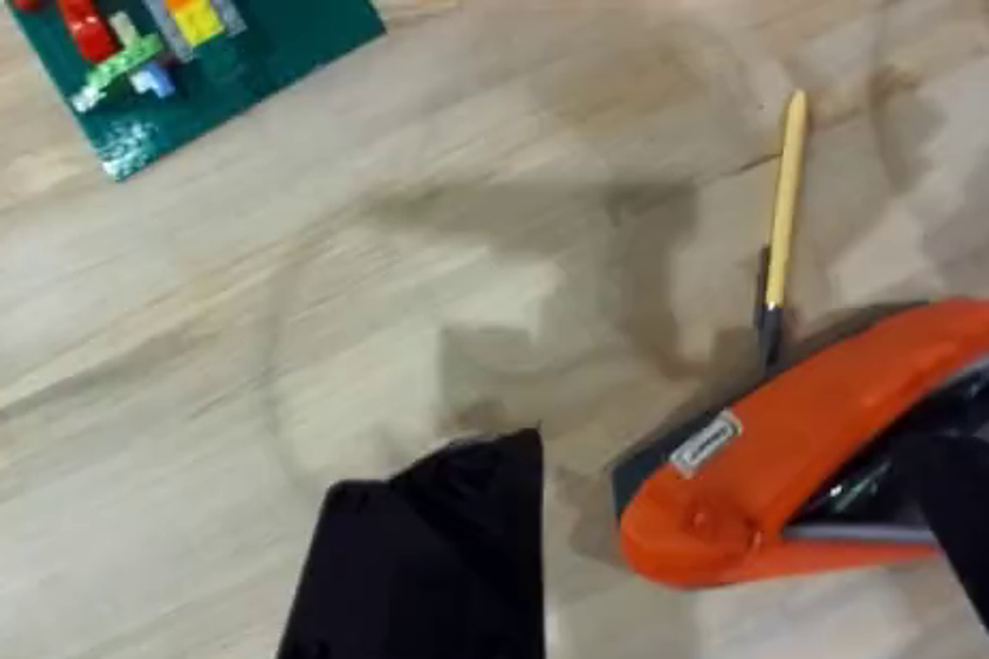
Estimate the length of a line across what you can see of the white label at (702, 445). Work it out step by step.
Real size ≈ 3.7 cm
Edge pixels: (678, 467), (734, 417)
Size in pixels = √((734 − 678)² + (467 − 417)²) = 75 px
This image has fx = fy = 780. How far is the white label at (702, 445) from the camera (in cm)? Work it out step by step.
Depth = focal length × real size ÷ size in pixels = 780 × 3.7 ÷ 75 = 38.5 cm
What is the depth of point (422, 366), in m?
0.423
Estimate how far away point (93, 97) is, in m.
0.378
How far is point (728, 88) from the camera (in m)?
0.418
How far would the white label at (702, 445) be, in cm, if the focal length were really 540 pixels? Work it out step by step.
Depth = focal length × real size ÷ size in pixels = 540 × 3.7 ÷ 75 = 26.6 cm
